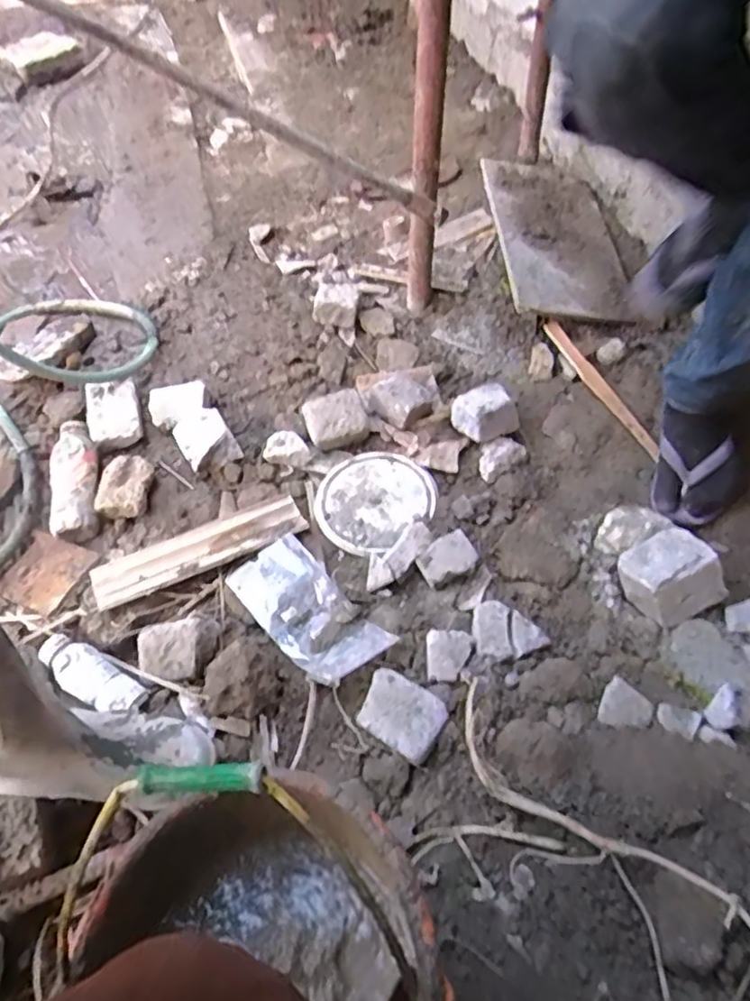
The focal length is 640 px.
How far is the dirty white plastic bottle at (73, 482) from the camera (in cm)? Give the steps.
Edge pixels: (73, 421), (73, 542)
True size ≈ 17.9 cm
Size in pixels = 542 - 421 = 121 px
Depth = focal length * true size / size in pixels = 640 * 17.9 / 121 = 94.7 cm
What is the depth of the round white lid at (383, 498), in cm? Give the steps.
Edge pixels: (313, 502), (437, 502)
True size ≈ 18.0 cm
Size in pixels = 437 - 313 = 124 px
Depth = focal length * true size / size in pixels = 640 * 18.0 / 124 = 92.9 cm
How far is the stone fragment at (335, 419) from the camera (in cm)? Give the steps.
Edge pixels: (306, 430), (365, 410)
True size ≈ 9.6 cm
Size in pixels = sqrt((365 - 306)^2 + (430 - 410)^2) = 62 px
Depth = focal length * true size / size in pixels = 640 * 9.6 / 62 = 99.1 cm
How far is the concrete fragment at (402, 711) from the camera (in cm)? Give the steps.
Edge pixels: (366, 696), (437, 738)
True size ≈ 9.6 cm
Size in pixels = sqrt((437 - 366)^2 + (738 - 696)^2) = 82 px
Depth = focal length * true size / size in pixels = 640 * 9.6 / 82 = 74.9 cm
